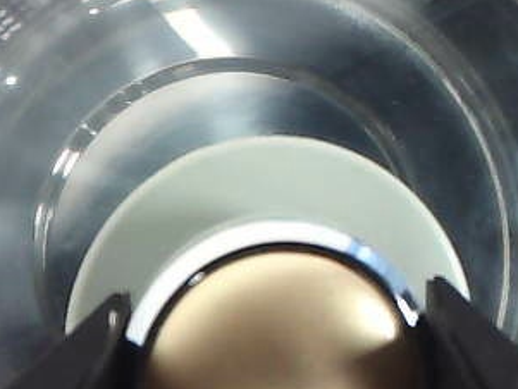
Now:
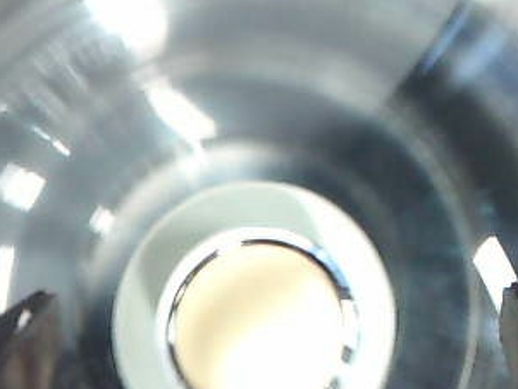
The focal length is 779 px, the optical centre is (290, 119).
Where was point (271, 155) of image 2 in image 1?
[277, 80]
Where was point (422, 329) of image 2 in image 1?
hidden
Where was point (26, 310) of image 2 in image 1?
on the gripper
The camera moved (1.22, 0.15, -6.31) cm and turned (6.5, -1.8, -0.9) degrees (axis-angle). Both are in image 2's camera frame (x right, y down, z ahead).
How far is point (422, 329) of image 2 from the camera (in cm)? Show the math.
In image 1: hidden, so can't triangulate
Estimated depth: about 33.2 cm
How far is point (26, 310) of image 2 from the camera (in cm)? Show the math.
In image 1: it moves with the camera, so can't triangulate
Estimated depth: about 11.7 cm
